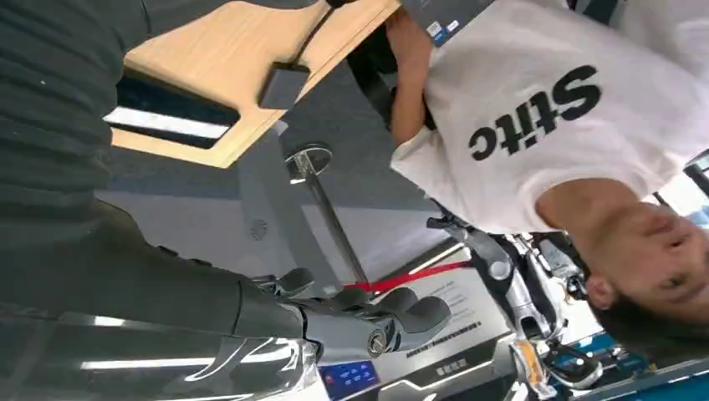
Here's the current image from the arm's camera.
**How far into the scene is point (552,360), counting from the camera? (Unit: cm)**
It's roughly 177 cm from the lens.

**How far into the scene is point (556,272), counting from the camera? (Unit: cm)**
It's roughly 376 cm from the lens.

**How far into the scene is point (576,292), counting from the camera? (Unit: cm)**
It's roughly 380 cm from the lens.

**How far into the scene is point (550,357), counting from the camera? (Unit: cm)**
It's roughly 177 cm from the lens.

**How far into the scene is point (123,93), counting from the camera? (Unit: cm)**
It's roughly 38 cm from the lens.

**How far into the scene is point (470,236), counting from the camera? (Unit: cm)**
It's roughly 168 cm from the lens.

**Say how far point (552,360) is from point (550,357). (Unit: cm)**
Roughly 2 cm.

